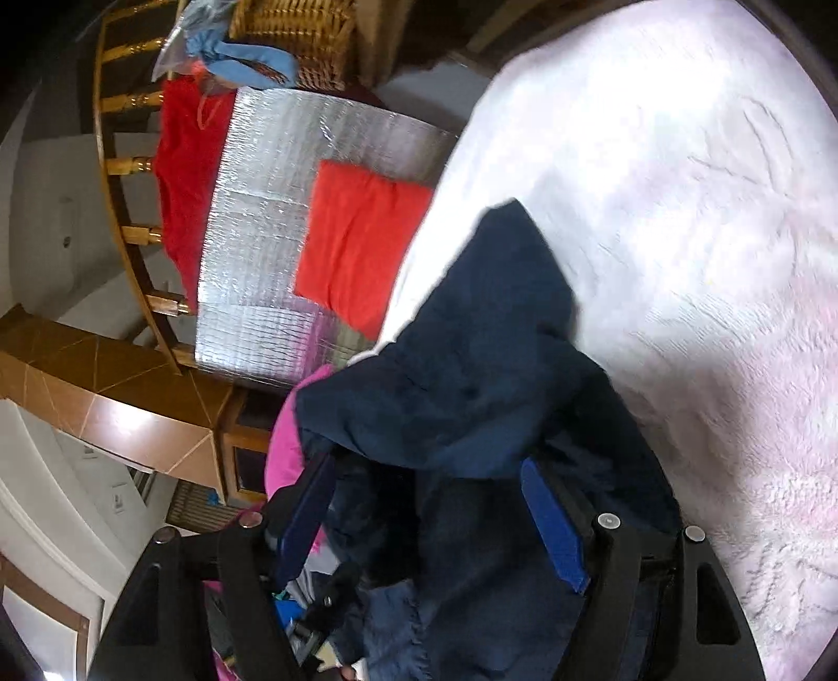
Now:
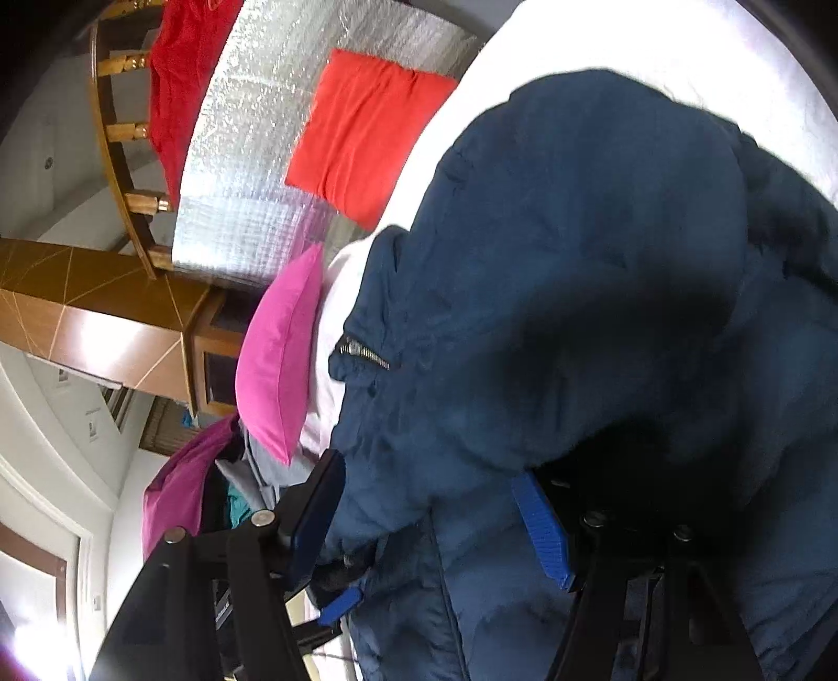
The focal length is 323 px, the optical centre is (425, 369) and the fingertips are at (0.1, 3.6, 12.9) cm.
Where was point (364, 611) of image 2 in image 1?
[379, 663]
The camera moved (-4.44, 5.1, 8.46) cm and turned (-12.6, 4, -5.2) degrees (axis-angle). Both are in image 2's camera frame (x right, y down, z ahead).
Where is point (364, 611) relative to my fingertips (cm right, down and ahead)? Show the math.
Match in image 1: (379, 663)
Lens distortion: too large to triangulate
Depth by eye ≈ 24.8 cm
Right of the camera ≈ -6.0 cm
Down from the camera ≈ 23.9 cm
Offset = (right, down, depth) - fingertips = (-6.0, 23.9, 24.8) - (0.1, 3.6, 12.9) = (-6.1, 20.3, 11.9) cm
Would closing now pinch that exact spot? no
